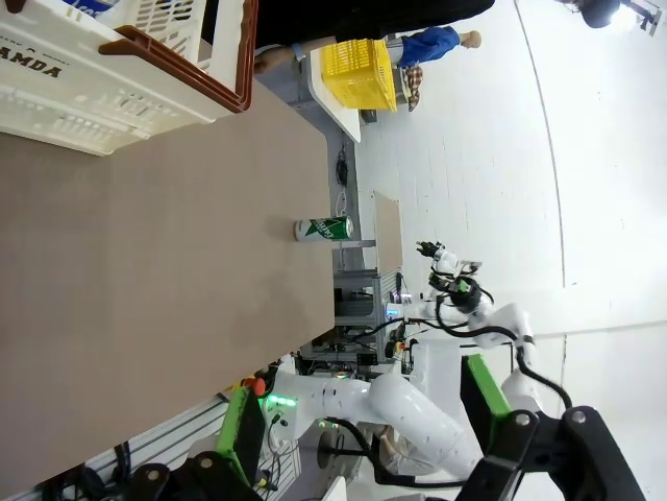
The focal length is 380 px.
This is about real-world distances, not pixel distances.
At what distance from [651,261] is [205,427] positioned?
187.13 inches

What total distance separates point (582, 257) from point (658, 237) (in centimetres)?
107.2

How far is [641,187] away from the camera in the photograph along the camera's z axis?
10.900ft

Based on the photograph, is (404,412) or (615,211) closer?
(404,412)

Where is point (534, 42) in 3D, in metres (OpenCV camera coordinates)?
(2.569, -2.762, 3.831)

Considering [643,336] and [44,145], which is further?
[643,336]

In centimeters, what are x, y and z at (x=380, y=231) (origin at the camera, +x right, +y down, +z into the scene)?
(34.7, -19.2, 282.8)

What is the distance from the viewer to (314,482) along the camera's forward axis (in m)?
3.10

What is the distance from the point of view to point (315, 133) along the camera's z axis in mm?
1056

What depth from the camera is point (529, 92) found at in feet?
12.81

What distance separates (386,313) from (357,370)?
0.55 metres

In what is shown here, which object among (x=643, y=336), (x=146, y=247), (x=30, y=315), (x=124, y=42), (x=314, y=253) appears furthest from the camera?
(x=643, y=336)

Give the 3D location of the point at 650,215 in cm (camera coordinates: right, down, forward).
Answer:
(369.7, -48.1, 328.1)

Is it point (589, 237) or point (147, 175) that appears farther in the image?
point (589, 237)

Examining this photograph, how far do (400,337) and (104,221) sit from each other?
2.69 m

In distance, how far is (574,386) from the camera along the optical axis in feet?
12.13

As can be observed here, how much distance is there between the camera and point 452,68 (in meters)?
4.29

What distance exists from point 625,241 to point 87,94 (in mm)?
4800

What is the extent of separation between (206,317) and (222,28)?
416mm

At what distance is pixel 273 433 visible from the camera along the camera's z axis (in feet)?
3.15

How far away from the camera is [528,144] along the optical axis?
394.4 centimetres

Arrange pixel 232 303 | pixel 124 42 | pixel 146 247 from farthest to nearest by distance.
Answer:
pixel 232 303, pixel 146 247, pixel 124 42

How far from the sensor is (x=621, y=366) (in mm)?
3440
